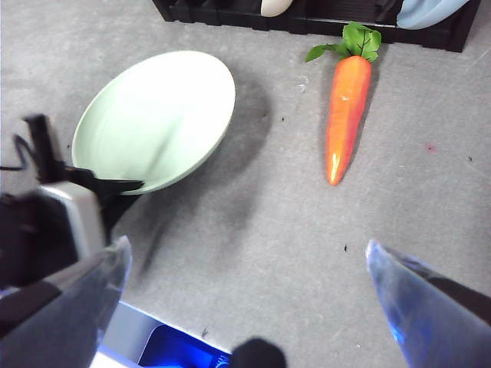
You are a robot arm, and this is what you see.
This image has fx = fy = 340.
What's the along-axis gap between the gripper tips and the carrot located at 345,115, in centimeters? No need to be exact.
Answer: 24 cm
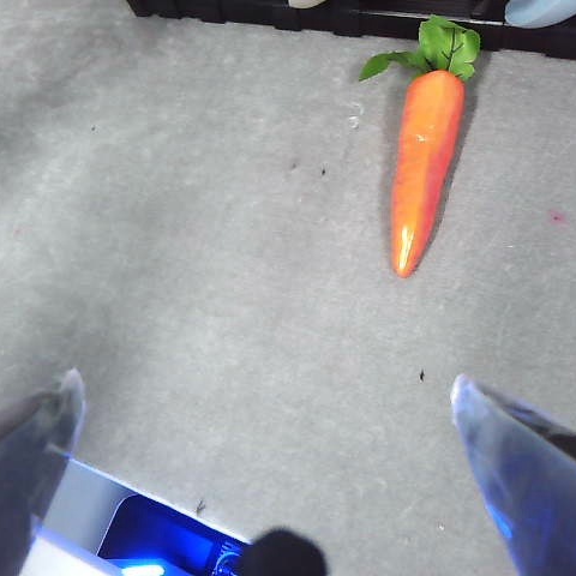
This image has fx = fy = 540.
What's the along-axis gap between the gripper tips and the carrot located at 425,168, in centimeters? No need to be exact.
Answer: 24 cm
